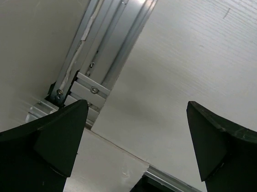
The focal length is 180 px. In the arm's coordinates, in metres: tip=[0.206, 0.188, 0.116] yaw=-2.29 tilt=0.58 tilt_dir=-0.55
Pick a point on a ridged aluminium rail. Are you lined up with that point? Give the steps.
Ridged aluminium rail: at (123, 23)
Spot straight below the gripper: (148, 72)
Offset right in the picture ≈ -0.036 m
Offset up in the picture ≈ 0.065 m
Picture right, in the arm's axes = (cos(yaw), sin(yaw)) = (cos(-2.29), sin(-2.29)) = (-0.659, -0.752)
Picture up, in the arm's axes = (-sin(yaw), cos(yaw)) = (0.752, -0.659)
Move = offset right × picture right + offset up × picture up = -0.036 × (-0.659, -0.752) + 0.065 × (0.752, -0.659) = (0.073, -0.016) m
Goal = tip + move = (0.206, 0.188) + (0.073, -0.016) = (0.279, 0.172) m
Length of the move = √(0.073² + (-0.016)²) = 0.075 m
Lined up (within 0.02 m)? 0.075 ≥ 0.02, so no
